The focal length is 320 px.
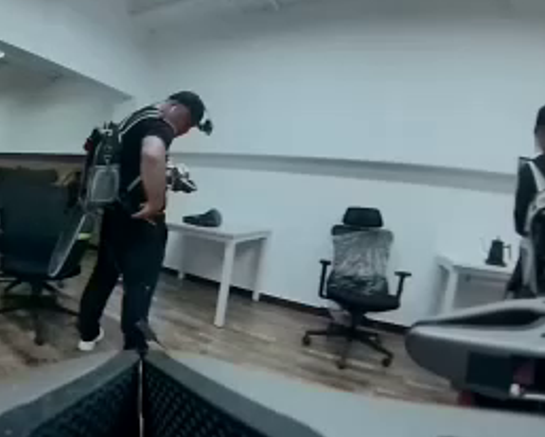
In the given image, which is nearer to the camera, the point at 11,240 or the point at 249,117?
the point at 11,240

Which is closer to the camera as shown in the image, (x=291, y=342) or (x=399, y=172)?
(x=291, y=342)

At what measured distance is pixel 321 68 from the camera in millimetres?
3210

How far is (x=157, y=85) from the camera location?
3.626 metres

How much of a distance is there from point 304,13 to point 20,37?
2.882m

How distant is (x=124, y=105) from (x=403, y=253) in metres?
3.646

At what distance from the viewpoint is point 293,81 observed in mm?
3282

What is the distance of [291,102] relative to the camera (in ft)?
10.828

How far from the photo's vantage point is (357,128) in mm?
3179

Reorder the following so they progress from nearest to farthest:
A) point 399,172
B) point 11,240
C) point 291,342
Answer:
point 11,240 → point 291,342 → point 399,172

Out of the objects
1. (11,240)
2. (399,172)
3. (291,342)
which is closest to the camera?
(11,240)

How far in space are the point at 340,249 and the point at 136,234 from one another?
74.16 inches

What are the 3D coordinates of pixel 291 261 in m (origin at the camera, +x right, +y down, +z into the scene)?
(0.199, 0.441, 3.439)

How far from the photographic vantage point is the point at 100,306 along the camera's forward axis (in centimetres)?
171.6

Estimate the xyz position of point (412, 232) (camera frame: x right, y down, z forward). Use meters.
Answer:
(1.300, 0.133, 3.152)

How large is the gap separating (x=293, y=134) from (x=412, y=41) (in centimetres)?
147.8

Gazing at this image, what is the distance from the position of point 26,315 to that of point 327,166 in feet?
9.724

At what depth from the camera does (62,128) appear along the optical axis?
407.1 centimetres

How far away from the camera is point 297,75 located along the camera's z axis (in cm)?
327.0

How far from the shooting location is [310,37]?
10.522 feet

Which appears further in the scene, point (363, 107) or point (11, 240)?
point (363, 107)

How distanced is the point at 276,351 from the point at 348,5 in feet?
10.737

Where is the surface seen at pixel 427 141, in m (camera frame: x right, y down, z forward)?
(1.440, -0.669, 3.037)
